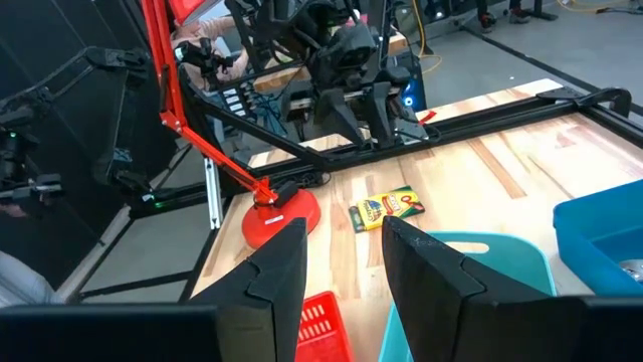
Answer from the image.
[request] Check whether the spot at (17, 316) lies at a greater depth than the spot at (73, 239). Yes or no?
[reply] no
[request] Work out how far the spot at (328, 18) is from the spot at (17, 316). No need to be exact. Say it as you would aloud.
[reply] forty-seven centimetres
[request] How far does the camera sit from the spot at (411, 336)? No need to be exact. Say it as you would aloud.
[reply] nine centimetres
